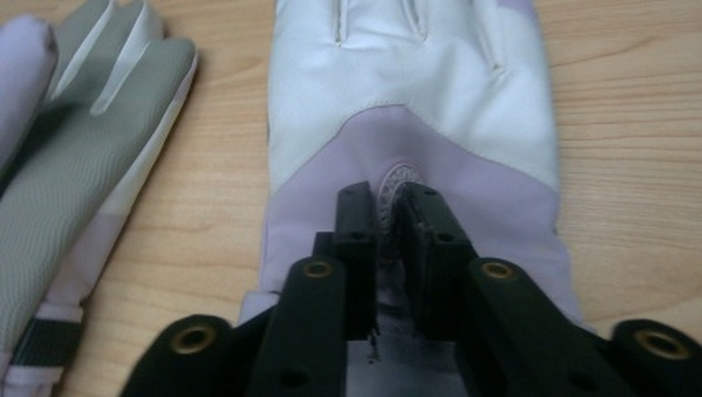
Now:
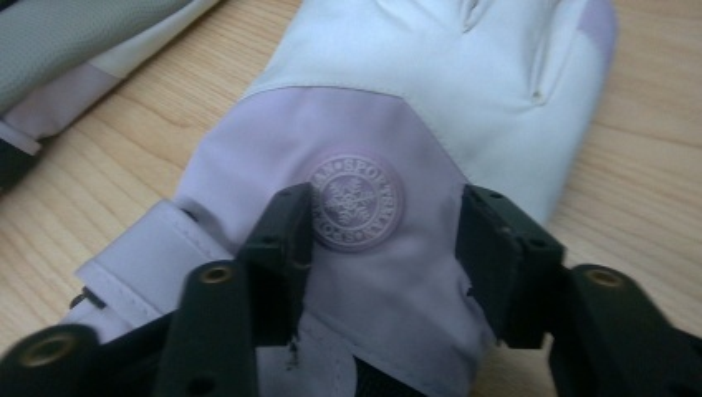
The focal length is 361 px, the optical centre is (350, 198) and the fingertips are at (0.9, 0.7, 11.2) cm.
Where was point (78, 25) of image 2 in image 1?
[76, 185]
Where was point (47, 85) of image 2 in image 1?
[71, 250]
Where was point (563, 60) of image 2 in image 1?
[501, 31]
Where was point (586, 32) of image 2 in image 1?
[506, 5]
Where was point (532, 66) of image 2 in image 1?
[481, 47]
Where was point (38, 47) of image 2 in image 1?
[51, 220]
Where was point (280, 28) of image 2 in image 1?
[249, 108]
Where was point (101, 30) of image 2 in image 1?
[98, 180]
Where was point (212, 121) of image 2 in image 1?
[231, 212]
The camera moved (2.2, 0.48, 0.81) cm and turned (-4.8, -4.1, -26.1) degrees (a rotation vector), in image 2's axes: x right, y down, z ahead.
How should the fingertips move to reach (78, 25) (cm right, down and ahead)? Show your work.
Same point in image 1: (76, 185)
Lens distortion: small
Corrected for the turn = (76, 185) rotated by (4.8, 4.1, 26.1) degrees = (148, 46)
Parallax in x = 148 - 78 = 70 px
Pixels from centre = 148 - 350 = -202 px
Depth = (focal length · move right - pixels from centre · move ahead) / parallax = (361 · 2.2 - (-202) · 0.81) / 70 = (794.2 - (-163.62)) / 70 = 957.82 / 70 = 13.7 cm
Right of the camera = (x - centre x) · depth / focal length = (78 - 350) · 13.7 / 361 = -10.3 cm
Down from the camera = (y - centre y) · depth / focal length = (25 - 198) · 13.7 / 361 = -6.6 cm
Offset = (right, down, depth) - fingertips = (-10.3, -6.6, 13.7) - (0.9, 0.7, 11.2) = (-11.2, -7.3, 2.5) cm
Between the fingers? no
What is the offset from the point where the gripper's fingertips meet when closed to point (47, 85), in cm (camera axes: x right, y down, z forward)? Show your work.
Same point in image 1: (71, 250)
Lens distortion: small
Corrected for the turn = (71, 250) rotated by (4.8, 4.1, 26.1) degrees = (120, 102)
Parallax in x = 120 - 47 = 73 px
Pixels from centre = 120 - 350 = -230 px
Depth = (focal length · move right - pixels from centre · move ahead) / parallax = (361 · 2.2 - (-230) · 0.81) / 73 = (794.2 - (-186.3)) / 73 = 980.5 / 73 = 13.4 cm
Right of the camera ≈ -11.4 cm
Down from the camera ≈ -4.2 cm
Offset = (right, down, depth) - fingertips = (-11.4, -4.2, 13.4) - (0.9, 0.7, 11.2) = (-12.3, -4.9, 2.2) cm
Between the fingers? no
